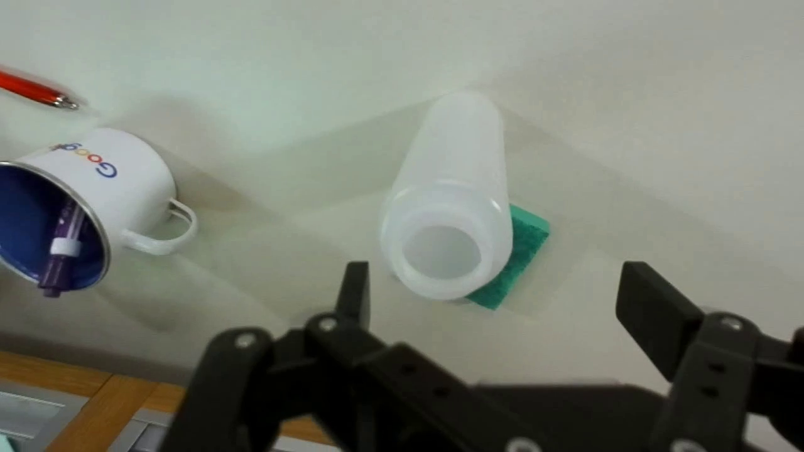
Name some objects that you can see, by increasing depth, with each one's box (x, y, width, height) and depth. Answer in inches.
1. white plastic bottle: [380, 92, 132, 207], 7.0 in
2. purple marker: [38, 199, 47, 99], 12.4 in
3. white mug: [0, 129, 198, 160], 12.6 in
4. green sponge: [467, 205, 83, 104], 13.1 in
5. red pen: [0, 71, 79, 39], 13.3 in

